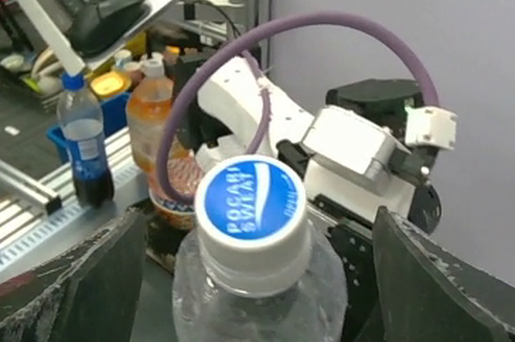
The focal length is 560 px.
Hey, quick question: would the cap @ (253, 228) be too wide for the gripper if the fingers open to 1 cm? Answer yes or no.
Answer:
Yes.
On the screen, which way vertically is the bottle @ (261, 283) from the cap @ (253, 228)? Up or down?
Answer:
down
